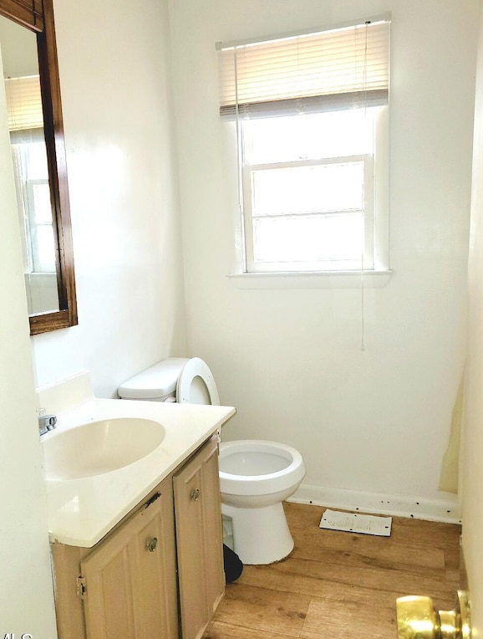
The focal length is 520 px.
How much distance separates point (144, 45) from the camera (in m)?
2.38

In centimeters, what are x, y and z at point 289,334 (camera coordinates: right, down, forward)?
(24, 7, 265)

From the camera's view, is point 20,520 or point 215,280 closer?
point 20,520

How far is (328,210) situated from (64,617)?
2010 mm

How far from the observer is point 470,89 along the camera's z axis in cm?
223

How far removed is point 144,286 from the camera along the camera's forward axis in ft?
7.90

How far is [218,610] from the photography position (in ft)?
6.54

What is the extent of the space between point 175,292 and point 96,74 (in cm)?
108

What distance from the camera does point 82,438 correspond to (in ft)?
5.52

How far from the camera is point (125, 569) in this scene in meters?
1.25

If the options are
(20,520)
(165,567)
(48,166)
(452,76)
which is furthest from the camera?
(452,76)

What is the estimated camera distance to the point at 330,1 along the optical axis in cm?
236

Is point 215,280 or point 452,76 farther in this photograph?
point 215,280

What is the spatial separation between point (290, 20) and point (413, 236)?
1.16 m

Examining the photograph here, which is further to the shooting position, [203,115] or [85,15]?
[203,115]

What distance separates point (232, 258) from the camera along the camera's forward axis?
2692 mm

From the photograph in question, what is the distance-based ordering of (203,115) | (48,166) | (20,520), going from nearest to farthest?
1. (20,520)
2. (48,166)
3. (203,115)

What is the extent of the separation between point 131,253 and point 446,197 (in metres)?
1.42

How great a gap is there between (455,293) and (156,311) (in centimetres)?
139

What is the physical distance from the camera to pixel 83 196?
6.45 ft

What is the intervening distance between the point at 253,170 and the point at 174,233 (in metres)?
0.51

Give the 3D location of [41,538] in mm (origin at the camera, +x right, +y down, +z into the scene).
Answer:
(-387, 423, 1015)

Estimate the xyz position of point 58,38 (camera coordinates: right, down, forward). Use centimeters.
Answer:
(-64, -97, 182)
